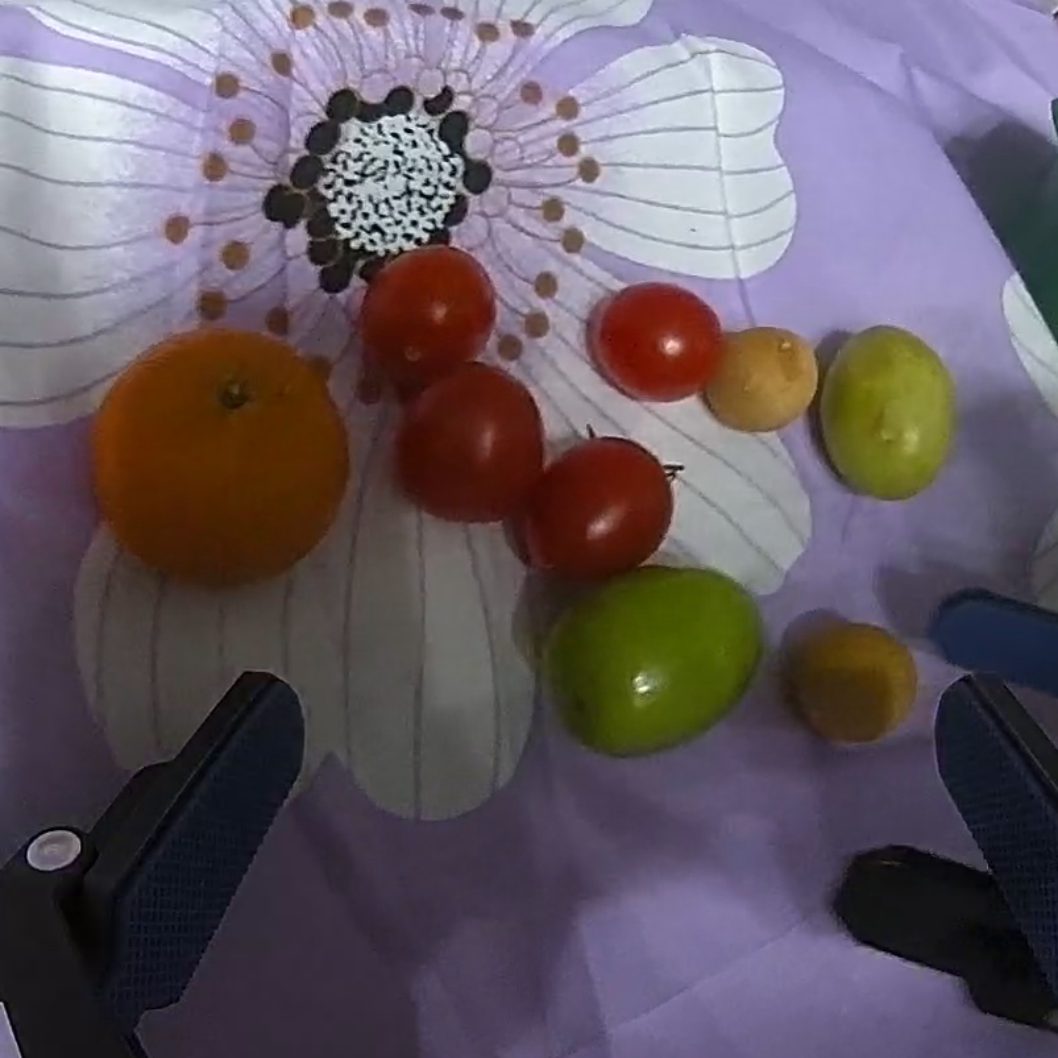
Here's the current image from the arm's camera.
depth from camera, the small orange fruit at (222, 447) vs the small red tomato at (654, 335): closer
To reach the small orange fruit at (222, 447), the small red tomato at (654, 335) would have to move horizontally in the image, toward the left.
